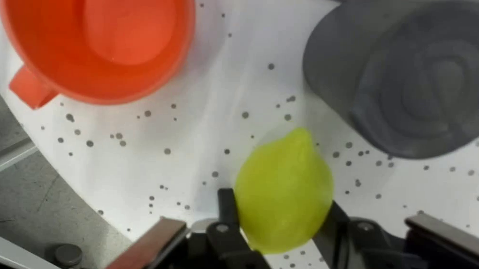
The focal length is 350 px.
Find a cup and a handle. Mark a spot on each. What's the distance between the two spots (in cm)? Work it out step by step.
Cup: pixel (103, 48), depth ≈ 14.2 cm
Handle: pixel (32, 91), depth ≈ 12.4 cm
Offset in the image plane ≈ 2.9 cm
Depth offset = 14.2 - 12.4 = 1.8 cm
Distance = sqrt(offset in the image plane^2 + depth offset^2) = sqrt(2.9^2 + 1.8^2) = 3.4 cm
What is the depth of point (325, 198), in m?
0.140
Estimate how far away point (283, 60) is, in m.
0.147
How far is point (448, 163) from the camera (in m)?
0.166
